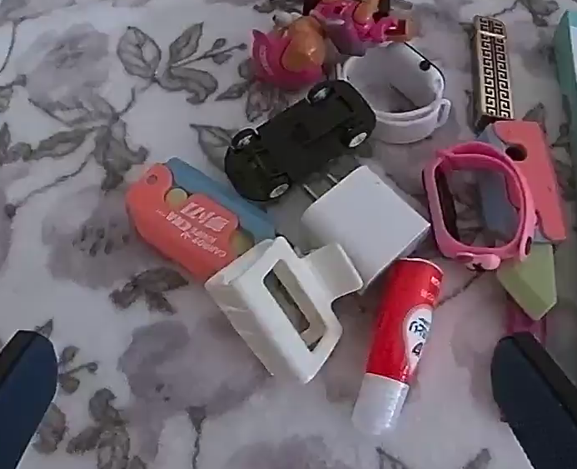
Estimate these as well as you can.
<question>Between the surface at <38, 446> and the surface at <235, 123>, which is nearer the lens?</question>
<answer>The surface at <38, 446></answer>
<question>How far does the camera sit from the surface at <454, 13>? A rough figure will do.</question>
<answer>About 30 centimeters</answer>
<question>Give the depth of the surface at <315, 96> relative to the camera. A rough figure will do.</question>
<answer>About 24 centimeters</answer>
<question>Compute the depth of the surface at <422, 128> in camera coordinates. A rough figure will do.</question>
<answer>About 25 centimeters</answer>
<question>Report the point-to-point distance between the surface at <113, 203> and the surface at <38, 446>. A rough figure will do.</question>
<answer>About 13 centimeters</answer>
